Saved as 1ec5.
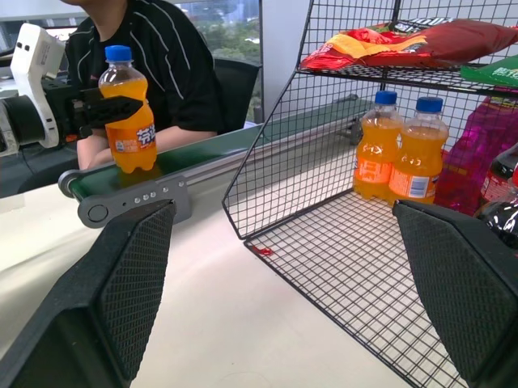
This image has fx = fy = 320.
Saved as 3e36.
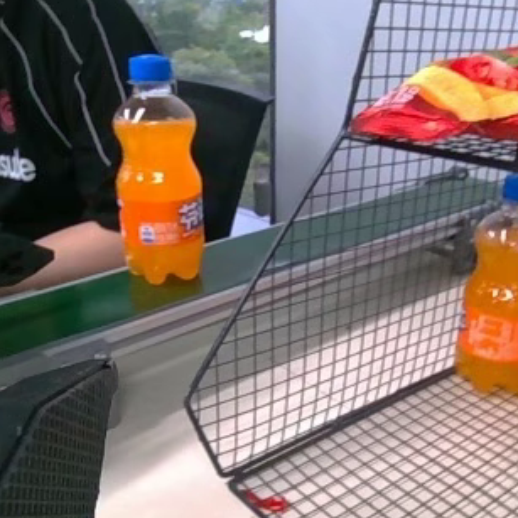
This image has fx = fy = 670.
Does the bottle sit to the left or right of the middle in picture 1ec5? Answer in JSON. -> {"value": "right"}
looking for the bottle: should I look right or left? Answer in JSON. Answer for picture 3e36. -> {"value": "left"}
